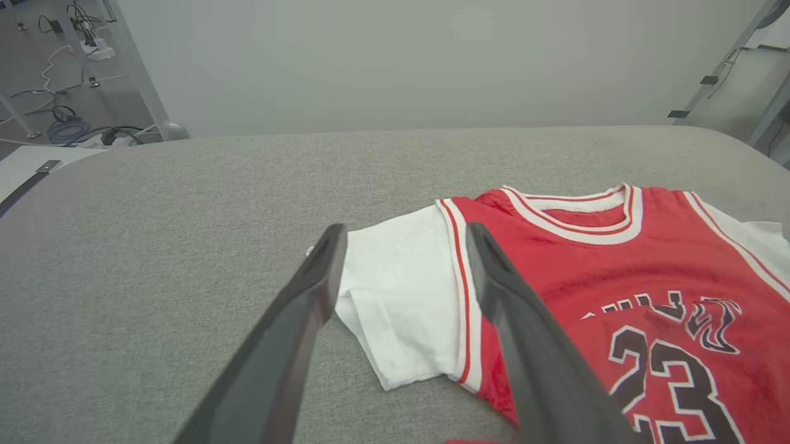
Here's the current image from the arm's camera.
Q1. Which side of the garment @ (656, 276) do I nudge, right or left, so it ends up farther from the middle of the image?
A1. left

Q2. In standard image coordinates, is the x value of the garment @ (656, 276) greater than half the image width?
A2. yes

